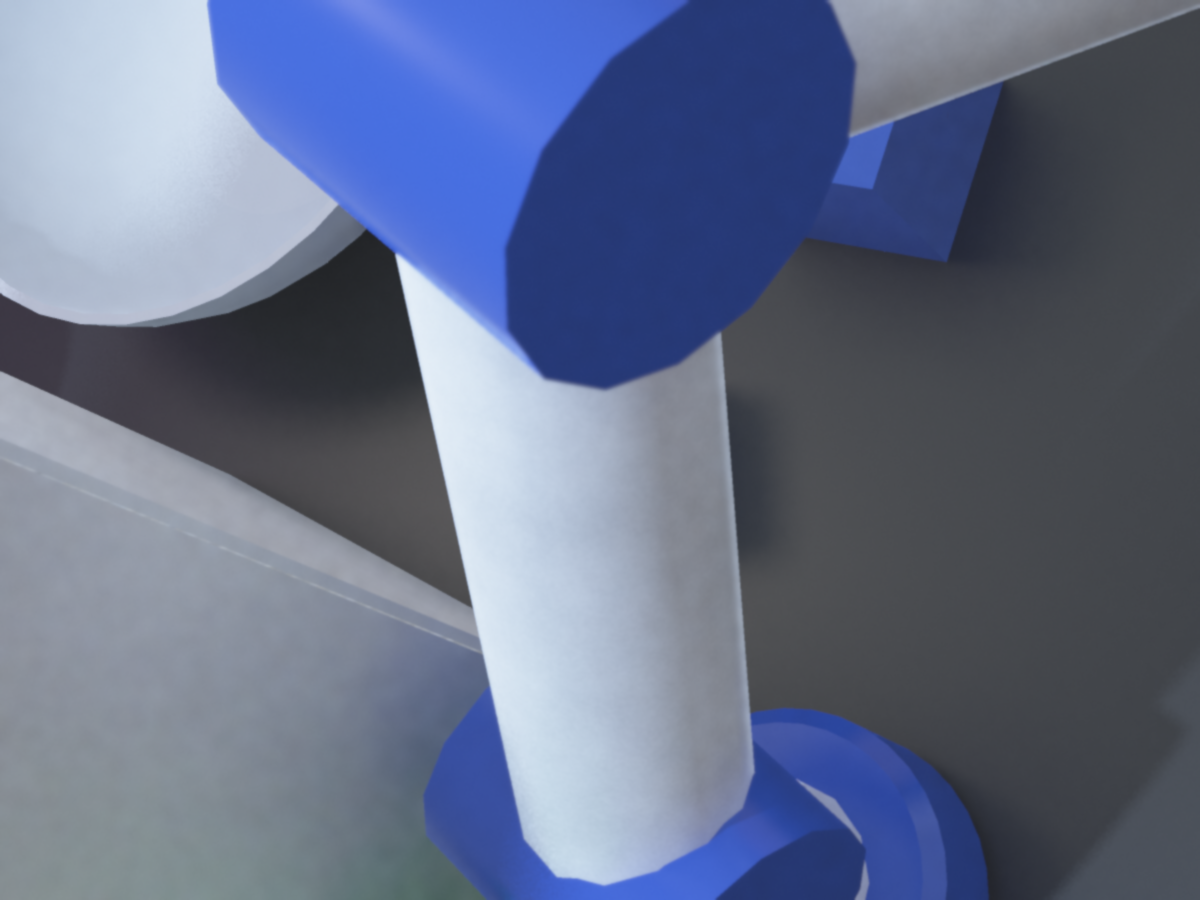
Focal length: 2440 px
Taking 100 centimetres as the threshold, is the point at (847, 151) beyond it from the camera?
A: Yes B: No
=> B
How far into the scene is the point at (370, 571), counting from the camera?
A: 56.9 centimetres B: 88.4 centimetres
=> A
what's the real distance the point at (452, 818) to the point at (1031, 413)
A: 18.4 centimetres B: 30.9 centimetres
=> A
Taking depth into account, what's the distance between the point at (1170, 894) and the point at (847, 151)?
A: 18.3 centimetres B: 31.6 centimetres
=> A
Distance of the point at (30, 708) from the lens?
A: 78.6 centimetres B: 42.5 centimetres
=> B
